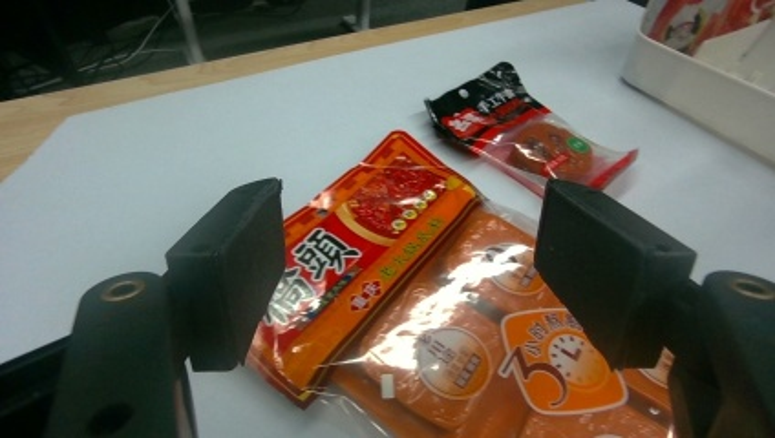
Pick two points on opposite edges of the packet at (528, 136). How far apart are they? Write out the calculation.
True size ≈ 14.6 cm
Endpoints: (458, 88), (603, 187)
Size in pixels = √((603 − 458)² + (187 − 88)²) = 176 px
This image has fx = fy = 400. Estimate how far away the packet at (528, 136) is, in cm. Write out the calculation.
Depth = focal length × true size ÷ size in pixels = 400 × 14.6 ÷ 176 = 33.2 cm
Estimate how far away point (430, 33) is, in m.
0.48
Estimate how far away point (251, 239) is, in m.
0.08
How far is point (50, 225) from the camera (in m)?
0.24
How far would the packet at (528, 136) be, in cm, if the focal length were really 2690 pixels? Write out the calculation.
Depth = focal length × true size ÷ size in pixels = 2690 × 14.6 ÷ 176 = 223.1 cm
